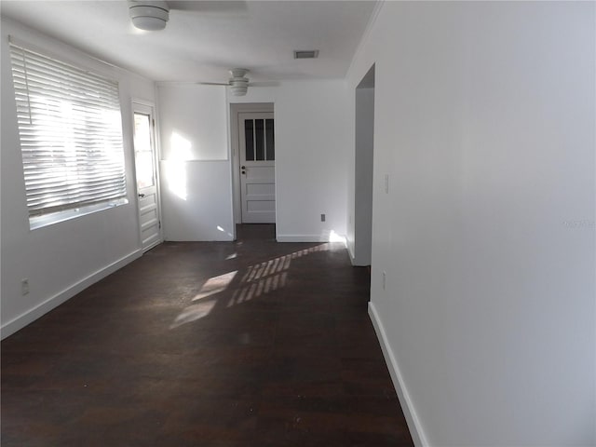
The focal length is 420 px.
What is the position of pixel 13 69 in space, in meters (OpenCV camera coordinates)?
(-2.26, -1.22, 3.30)

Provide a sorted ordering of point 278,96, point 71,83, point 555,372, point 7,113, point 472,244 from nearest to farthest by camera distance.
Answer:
point 555,372 < point 472,244 < point 7,113 < point 71,83 < point 278,96

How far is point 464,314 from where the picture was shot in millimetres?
1365

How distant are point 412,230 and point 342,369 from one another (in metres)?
1.10

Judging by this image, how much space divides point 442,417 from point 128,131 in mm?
4966

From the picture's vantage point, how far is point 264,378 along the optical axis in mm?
2561

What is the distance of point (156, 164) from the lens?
20.6 ft

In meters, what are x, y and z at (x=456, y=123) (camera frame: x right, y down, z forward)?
(0.54, -0.34, 1.43)

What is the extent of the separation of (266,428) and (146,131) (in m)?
4.97

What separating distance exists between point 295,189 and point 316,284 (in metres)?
2.31

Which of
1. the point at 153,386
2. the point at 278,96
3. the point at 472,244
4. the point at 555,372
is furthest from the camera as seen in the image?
the point at 278,96

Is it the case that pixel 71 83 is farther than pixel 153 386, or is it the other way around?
pixel 71 83

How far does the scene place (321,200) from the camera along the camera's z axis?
635 cm

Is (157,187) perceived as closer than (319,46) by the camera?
No

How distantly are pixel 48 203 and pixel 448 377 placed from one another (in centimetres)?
365

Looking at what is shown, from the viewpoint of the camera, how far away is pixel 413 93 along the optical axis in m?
2.05

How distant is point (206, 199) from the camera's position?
6.47 m

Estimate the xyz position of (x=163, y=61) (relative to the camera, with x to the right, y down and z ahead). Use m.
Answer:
(-1.54, -1.84, 4.75)

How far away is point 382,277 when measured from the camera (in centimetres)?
303

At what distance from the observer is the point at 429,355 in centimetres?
178

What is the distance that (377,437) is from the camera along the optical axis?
6.64ft

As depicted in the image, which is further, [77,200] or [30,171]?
[77,200]

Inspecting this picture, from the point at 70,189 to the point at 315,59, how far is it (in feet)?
9.57
